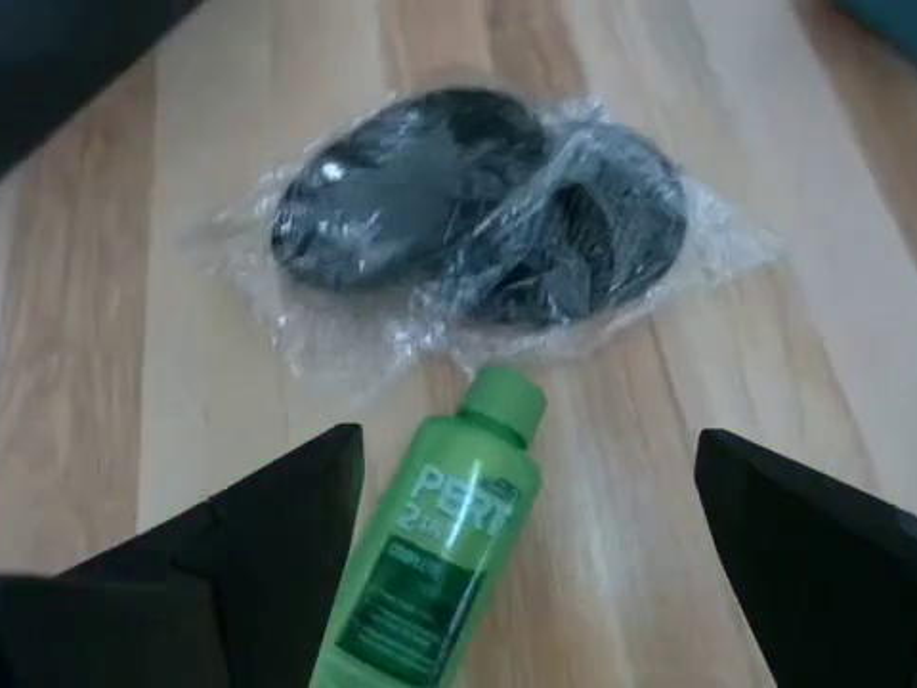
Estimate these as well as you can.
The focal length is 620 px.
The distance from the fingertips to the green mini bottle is 0.057 m.
